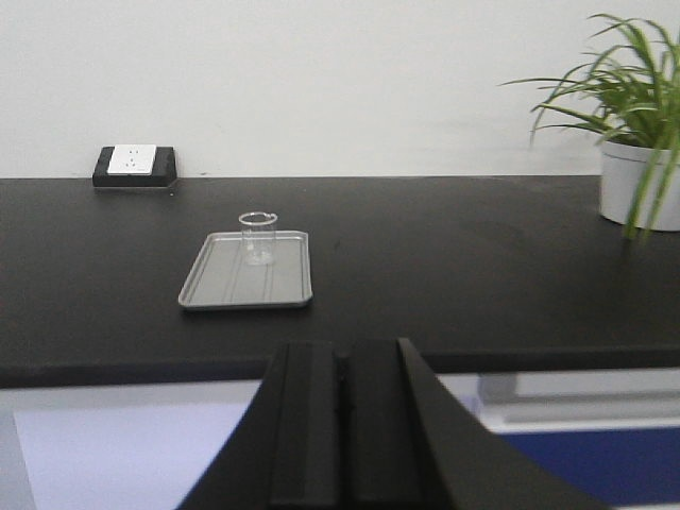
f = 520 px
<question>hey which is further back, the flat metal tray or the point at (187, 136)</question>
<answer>The point at (187, 136)</answer>
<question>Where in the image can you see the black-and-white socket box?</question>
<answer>(132, 164)</answer>
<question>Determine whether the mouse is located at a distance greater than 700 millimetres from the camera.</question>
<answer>This image doesn't seem to have a mouse in it.</answer>
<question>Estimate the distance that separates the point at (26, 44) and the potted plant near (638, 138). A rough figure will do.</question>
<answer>1143 millimetres</answer>
